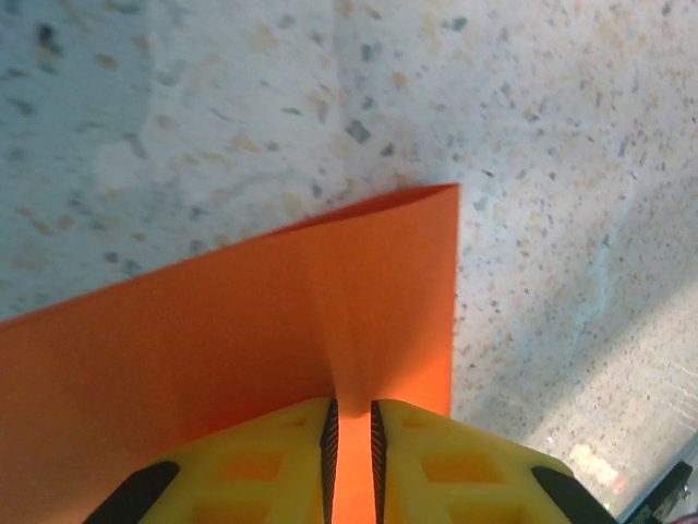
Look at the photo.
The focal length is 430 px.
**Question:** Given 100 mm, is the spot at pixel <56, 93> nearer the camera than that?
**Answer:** yes

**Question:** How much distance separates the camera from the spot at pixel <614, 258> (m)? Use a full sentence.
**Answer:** The z-distance from the camera to the spot at pixel <614, 258> is 0.153 m.

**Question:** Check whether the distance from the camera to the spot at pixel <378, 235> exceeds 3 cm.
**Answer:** yes

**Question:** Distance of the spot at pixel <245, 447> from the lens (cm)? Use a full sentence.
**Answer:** The spot at pixel <245, 447> appears at a camera distance of 6.9 cm.

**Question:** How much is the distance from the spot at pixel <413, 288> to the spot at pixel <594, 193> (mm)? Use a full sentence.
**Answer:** The real-world distance between the spot at pixel <413, 288> and the spot at pixel <594, 193> is approximately 77 mm.

